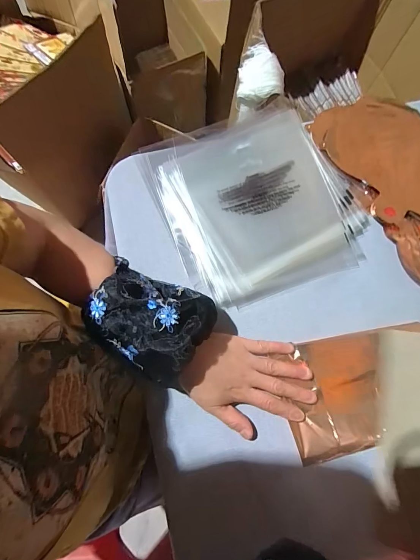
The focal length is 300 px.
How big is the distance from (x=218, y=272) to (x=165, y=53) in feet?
3.898

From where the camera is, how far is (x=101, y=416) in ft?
1.038

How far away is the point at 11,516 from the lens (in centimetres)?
18.7

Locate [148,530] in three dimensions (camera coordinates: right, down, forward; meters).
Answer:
(-0.187, 0.763, 0.906)

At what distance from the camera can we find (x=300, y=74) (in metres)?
1.034

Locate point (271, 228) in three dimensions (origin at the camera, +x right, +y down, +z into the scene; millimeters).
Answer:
(86, -72, 416)

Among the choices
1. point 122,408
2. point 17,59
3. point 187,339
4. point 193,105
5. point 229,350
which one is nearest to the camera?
point 187,339

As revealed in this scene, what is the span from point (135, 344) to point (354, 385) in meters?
0.274

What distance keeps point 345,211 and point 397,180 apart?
0.097 metres

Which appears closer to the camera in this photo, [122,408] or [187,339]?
[187,339]

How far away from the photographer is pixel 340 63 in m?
0.993

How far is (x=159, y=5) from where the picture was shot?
1049 mm

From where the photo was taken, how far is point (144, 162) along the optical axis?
443 millimetres

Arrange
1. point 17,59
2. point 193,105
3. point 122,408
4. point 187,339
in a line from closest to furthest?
point 187,339 < point 122,408 < point 17,59 < point 193,105

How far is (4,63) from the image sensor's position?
842 mm

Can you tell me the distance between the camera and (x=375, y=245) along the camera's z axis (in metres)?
0.424

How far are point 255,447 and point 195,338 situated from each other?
0.162 m

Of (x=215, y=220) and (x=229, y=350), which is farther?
(x=215, y=220)

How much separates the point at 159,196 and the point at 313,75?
3.129 ft

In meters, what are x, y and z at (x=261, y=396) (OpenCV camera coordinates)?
(0.061, 0.139, 0.353)

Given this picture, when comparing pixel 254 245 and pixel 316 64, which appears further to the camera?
pixel 316 64

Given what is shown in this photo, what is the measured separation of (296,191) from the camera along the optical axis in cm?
42.8

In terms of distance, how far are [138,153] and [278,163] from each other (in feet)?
0.686
